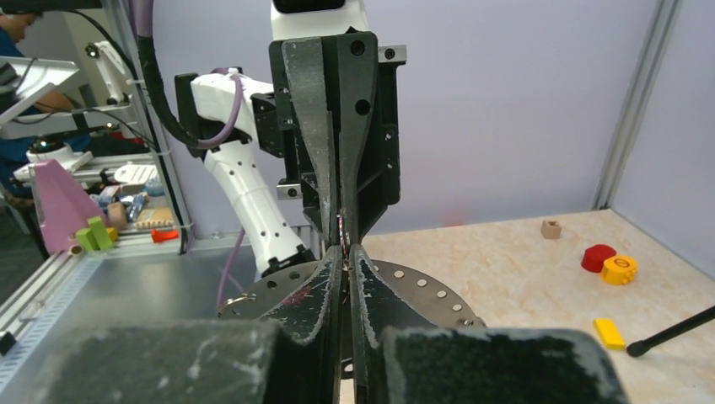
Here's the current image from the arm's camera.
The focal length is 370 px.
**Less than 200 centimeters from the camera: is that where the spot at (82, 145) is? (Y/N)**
Y

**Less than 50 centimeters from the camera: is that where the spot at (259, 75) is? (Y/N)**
N

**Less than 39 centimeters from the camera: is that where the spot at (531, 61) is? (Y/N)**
N

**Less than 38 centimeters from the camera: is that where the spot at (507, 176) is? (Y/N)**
N

